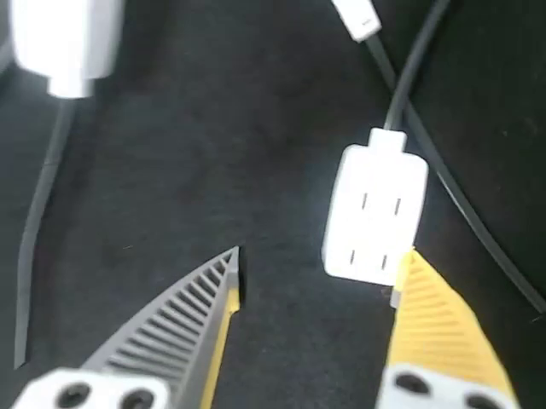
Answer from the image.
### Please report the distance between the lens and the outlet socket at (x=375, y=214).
14.0 centimetres

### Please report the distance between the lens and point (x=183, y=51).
15.0 centimetres

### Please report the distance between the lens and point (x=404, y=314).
9.2 centimetres

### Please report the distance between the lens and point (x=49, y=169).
16.8 centimetres

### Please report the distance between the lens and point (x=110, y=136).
16.2 centimetres

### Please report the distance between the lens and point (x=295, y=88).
15.0 centimetres

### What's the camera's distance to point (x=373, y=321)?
17.2 centimetres

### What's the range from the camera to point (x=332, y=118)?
15.2 centimetres

